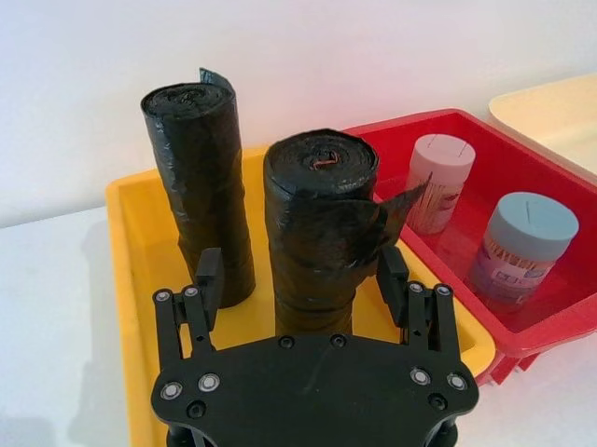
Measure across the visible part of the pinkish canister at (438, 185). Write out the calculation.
True size ≈ 4.7 cm
Edges: (407, 176), (461, 192)
Apparent size = √((461 - 407)² + (192 - 176)²) = 56 px
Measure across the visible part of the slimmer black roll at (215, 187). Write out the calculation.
True size ≈ 4.4 cm
Edges: (169, 200), (241, 180)
Apparent size = √((241 - 169)² + (200 - 180)²) = 75 px
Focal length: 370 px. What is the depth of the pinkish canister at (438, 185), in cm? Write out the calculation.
Distance = focal length · true size / apparent size = 370 · 4.7 / 56 = 31.1 cm
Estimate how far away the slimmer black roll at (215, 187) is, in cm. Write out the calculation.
Distance = focal length · true size / apparent size = 370 · 4.4 / 75 = 21.7 cm
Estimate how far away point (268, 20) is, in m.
0.35
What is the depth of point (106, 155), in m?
0.37
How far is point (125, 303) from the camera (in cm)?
20.9
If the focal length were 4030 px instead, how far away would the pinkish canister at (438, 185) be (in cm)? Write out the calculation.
Distance = focal length · true size / apparent size = 4030 · 4.7 / 56 = 338.2 cm
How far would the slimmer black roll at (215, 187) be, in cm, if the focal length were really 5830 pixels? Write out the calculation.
Distance = focal length · true size / apparent size = 5830 · 4.4 / 75 = 342.0 cm
